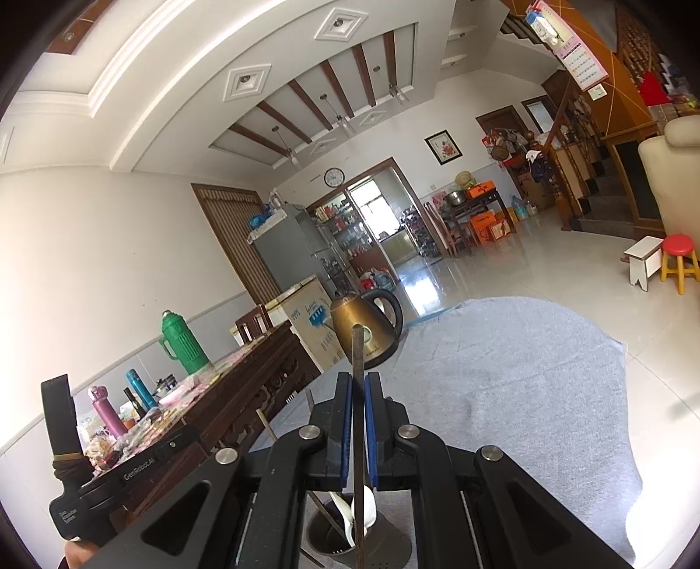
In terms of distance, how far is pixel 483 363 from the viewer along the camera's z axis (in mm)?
489

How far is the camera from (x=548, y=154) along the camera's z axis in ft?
6.57

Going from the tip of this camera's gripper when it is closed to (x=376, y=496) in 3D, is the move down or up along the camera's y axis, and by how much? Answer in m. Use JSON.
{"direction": "down", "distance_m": 0.243}

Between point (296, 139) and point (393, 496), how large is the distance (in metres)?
4.28

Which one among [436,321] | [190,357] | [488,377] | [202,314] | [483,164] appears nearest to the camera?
[488,377]

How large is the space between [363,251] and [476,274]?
8.068 ft

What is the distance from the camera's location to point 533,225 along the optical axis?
127.70 inches

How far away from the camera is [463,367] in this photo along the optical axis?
51.6cm

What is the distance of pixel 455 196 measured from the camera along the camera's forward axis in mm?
3558

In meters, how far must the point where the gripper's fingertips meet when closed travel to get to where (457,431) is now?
0.33

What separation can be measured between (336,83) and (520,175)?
3.52 metres

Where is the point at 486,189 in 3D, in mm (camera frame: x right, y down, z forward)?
(2002, -1812, 3437)

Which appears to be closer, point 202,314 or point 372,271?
point 202,314

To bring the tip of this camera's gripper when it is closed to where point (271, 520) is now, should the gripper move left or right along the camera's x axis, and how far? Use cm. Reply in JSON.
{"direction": "left", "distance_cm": 2.1}

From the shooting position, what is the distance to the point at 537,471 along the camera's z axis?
0.22 m

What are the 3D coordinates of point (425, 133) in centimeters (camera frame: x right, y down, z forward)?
(127.8, -313.9, 396.2)

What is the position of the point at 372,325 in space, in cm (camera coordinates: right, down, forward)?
(4.9, 4.8, 75.6)

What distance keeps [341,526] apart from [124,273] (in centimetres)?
206.4

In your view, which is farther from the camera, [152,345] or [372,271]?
[372,271]

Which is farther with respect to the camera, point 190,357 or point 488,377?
point 190,357

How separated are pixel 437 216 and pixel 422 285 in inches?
60.04

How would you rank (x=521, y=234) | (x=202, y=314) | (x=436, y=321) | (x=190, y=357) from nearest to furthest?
(x=436, y=321) → (x=190, y=357) → (x=202, y=314) → (x=521, y=234)

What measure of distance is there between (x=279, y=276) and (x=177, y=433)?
323.3 cm

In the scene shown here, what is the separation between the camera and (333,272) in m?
3.41

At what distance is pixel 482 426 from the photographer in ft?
1.14

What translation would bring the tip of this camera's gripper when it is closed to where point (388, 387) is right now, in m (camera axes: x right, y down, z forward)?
(0.080, 0.150, 0.488)

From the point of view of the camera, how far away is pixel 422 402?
1.621ft
